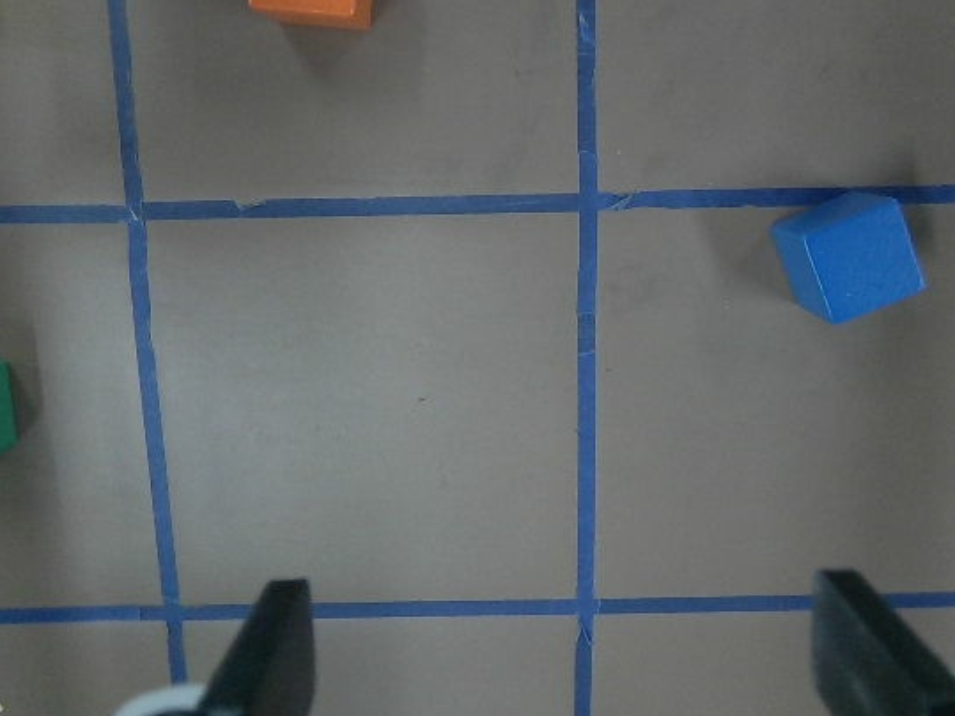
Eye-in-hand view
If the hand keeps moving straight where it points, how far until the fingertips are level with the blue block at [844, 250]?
around 9.5 in
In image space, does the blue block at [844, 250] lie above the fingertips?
yes
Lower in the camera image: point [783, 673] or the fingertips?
point [783, 673]
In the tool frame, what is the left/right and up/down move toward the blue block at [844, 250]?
right: 6.1 in / up: 2.3 in
